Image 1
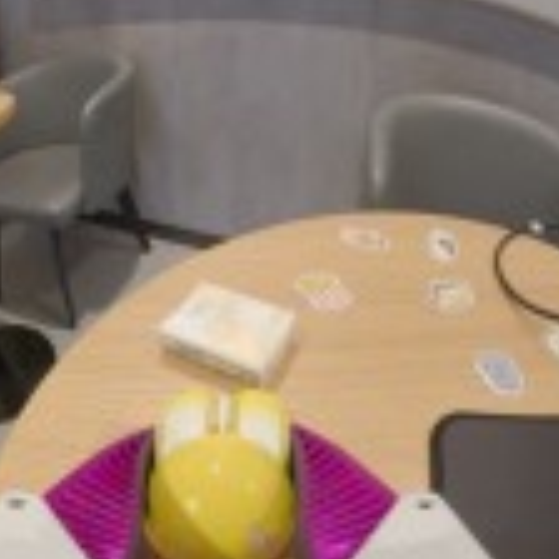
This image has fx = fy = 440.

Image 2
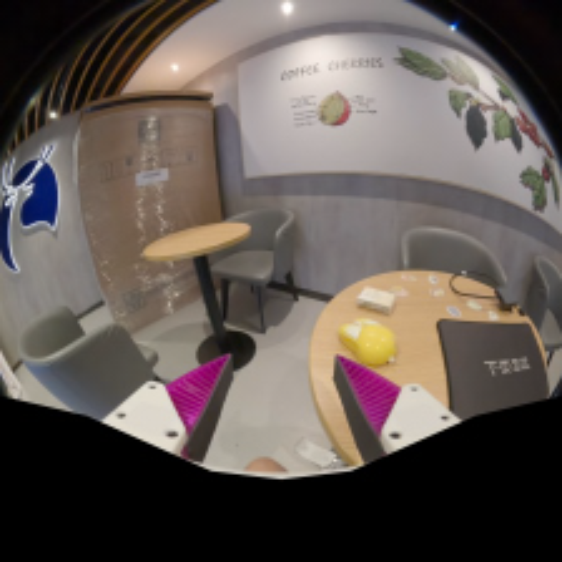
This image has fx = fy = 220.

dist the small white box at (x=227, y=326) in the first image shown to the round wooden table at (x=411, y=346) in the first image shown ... 0.116 m
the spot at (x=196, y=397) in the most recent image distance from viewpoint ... 0.098 m
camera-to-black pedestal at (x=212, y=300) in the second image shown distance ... 1.178 m
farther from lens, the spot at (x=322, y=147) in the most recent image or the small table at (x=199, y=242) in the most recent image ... the spot at (x=322, y=147) in the most recent image
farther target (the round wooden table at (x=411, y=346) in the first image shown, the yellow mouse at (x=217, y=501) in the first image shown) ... the round wooden table
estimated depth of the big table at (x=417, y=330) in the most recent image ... 0.306 m
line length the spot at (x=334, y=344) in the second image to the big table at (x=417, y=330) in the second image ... 0.147 m
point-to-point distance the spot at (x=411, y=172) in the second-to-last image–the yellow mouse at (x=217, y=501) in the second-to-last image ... 0.881 m
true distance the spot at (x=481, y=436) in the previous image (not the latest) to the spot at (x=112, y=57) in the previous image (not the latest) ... 1.480 m
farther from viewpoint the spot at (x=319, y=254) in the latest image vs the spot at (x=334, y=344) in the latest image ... the spot at (x=319, y=254) in the latest image
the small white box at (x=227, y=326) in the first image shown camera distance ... 0.240 m
